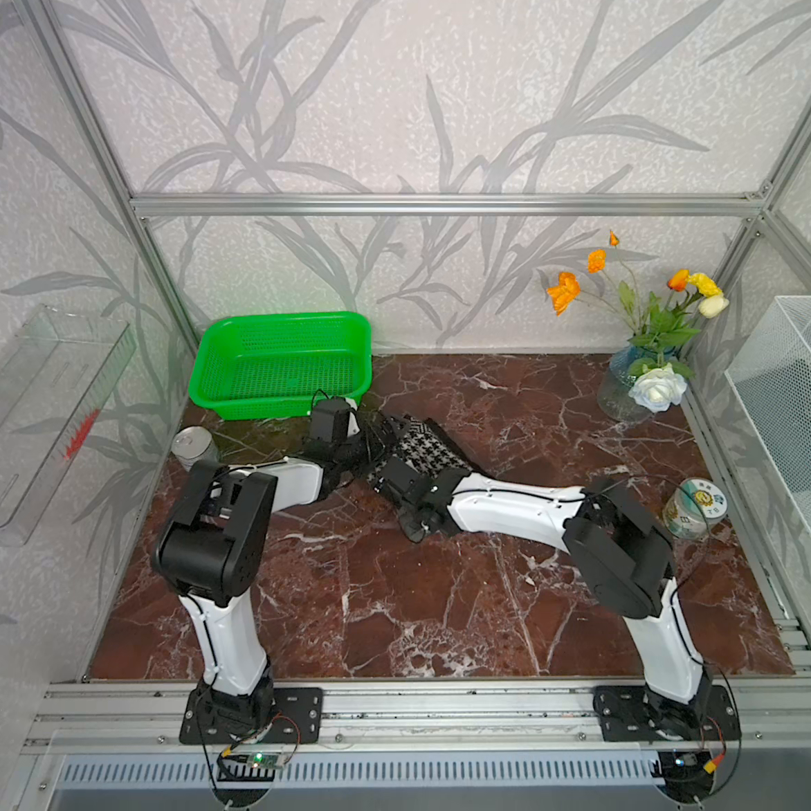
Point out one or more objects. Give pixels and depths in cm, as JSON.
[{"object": "green plastic basket", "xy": [243, 365], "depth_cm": 120.7}, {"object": "glass vase with flowers", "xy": [647, 376], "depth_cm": 83.0}]
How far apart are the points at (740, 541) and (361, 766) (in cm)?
75.7
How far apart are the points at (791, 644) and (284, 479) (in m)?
0.863
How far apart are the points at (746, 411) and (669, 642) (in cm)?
46.9
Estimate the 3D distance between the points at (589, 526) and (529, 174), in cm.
69.3
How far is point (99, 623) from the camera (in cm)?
88.4
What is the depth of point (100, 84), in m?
0.815
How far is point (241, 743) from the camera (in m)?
0.708
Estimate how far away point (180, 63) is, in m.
0.798
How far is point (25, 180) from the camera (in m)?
0.740
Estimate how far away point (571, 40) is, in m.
0.782
